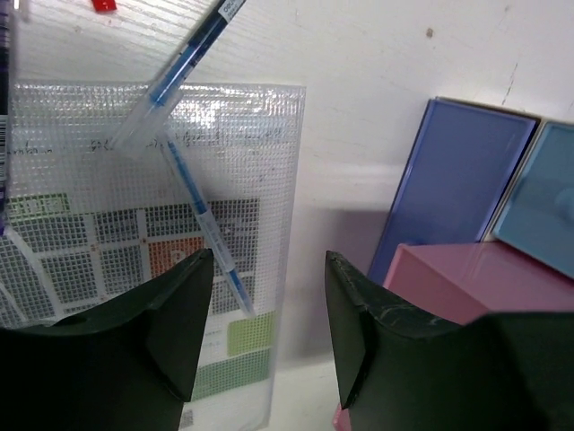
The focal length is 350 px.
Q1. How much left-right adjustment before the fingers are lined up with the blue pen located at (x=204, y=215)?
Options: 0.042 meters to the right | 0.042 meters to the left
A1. 0.042 meters to the left

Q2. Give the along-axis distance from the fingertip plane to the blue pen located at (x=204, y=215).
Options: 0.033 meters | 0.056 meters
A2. 0.056 meters

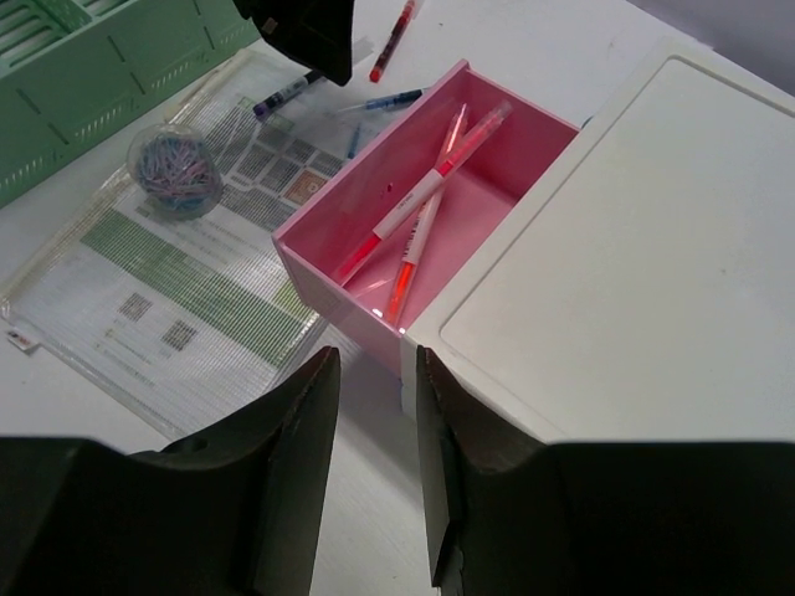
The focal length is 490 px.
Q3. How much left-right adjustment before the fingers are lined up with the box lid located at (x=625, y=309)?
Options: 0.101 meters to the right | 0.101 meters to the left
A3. 0.101 meters to the right

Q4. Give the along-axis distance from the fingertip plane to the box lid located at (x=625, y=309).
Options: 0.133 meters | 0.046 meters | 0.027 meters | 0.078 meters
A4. 0.046 meters

